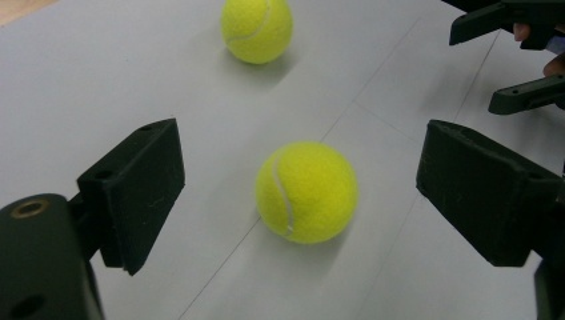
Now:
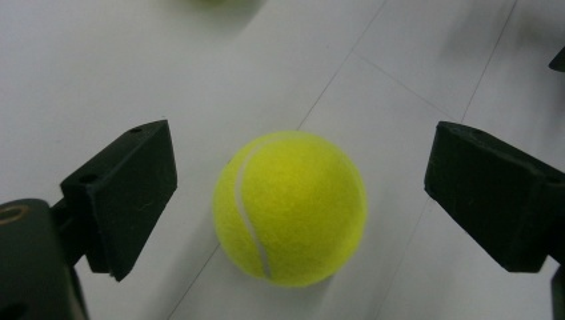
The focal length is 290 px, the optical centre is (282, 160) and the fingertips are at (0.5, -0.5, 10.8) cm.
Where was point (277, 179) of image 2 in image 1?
[299, 161]
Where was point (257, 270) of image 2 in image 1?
[284, 221]
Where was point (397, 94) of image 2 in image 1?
[387, 131]
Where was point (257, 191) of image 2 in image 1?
[287, 168]
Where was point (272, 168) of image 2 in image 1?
[296, 155]
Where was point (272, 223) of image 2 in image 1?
[295, 185]
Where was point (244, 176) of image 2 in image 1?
[278, 161]
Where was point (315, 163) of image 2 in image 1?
[324, 155]
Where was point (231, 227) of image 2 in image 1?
[268, 191]
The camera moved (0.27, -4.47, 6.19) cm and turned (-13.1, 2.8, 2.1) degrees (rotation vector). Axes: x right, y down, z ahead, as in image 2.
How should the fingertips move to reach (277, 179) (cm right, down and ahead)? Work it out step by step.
Match in image 1: (299, 161)
Lens distortion: small
Corrected for the turn = (299, 161) rotated by (13.1, -2.8, -2.1) degrees = (284, 93)
Parallax in y = 93 − 179 = -86 px
Pixels from centre = 93 − 160 = -67 px
Depth = (focal length × move down − pixels from centre × move ahead) / parallax = (290 × (-4.47) − (-67) × 6.19) / (-86) = (-1296.3 − (-414.73)) / (-86) = -881.57 / (-86) = 10.3 cm
Right of the camera = (x − centre x) × depth / focal length = (277 − 282) × 10.3 / 290 = -0.2 cm
Down from the camera = (y − centre y) × depth / focal length = (179 − 160) × 10.3 / 290 = 0.7 cm
Offset = (right, down, depth) − fingertips = (-0.2, 0.7, 10.3) − (0.5, -0.5, 10.8) = (-0.7, 1.2, -0.5) cm
Would the fingertips close on that exact spot? yes
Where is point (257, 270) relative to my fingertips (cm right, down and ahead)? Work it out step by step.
Match in image 1: (284, 221)
Lens distortion: small
Corrected for the turn = (284, 221) rotated by (13.1, -2.8, -2.1) degrees = (271, 154)
Parallax in y = 154 − 270 = -116 px
Pixels from centre = 154 − 160 = -6 px
Depth = (focal length × move down − pixels from centre × move ahead) / parallax = (290 × (-4.47) − (-6) × 6.19) / (-116) = (-1296.3 − (-37.14)) / (-116) = -1259.16 / (-116) = 10.9 cm
Right of the camera = (x − centre x) × depth / focal length = (257 − 282) × 10.9 / 290 = -0.9 cm
Down from the camera = (y − centre y) × depth / focal length = (270 − 160) × 10.9 / 290 = 4.1 cm
Offset = (right, down, depth) − fingertips = (-0.9, 4.1, 10.9) − (0.5, -0.5, 10.8) = (-1.4, 4.6, 0.1) cm
Would the fingertips close on that exact spot? no
